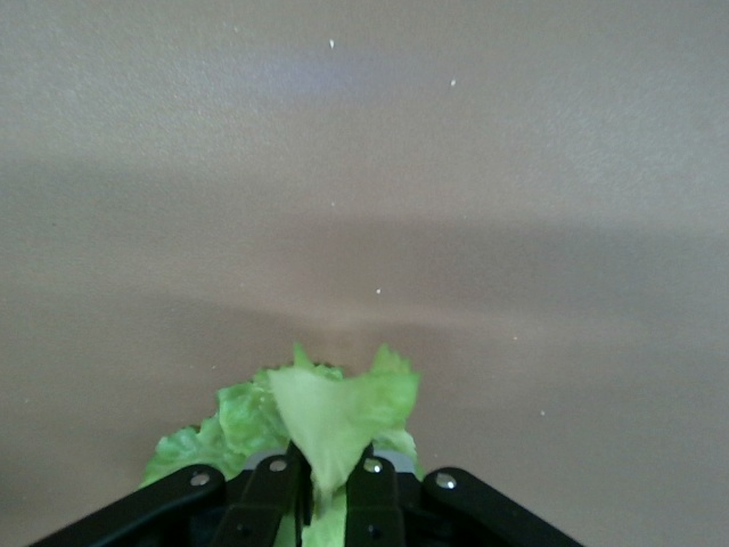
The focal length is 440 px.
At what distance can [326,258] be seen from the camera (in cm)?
15.2

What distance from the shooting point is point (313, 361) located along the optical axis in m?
0.16

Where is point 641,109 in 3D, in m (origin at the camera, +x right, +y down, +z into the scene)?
(0.091, -0.055, 0.145)

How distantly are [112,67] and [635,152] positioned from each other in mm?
173

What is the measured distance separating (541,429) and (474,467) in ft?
0.10

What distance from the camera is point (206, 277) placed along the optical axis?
0.15 m

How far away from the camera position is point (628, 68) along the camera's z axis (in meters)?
0.14

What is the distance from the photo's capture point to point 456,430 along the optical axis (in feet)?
0.56

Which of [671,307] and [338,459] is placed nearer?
[338,459]

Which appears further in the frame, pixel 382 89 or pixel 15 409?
pixel 15 409

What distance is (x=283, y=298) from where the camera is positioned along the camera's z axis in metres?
0.15

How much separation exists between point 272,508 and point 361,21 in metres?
0.14

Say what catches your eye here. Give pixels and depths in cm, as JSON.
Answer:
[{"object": "lettuce", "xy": [319, 427], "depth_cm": 13.4}]

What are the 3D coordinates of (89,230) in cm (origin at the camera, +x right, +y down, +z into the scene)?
(-9.5, -1.5, 14.9)

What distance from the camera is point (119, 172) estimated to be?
5.72 inches

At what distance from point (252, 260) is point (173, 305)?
0.03m

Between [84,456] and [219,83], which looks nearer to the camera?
[219,83]

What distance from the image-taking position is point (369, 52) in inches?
5.47
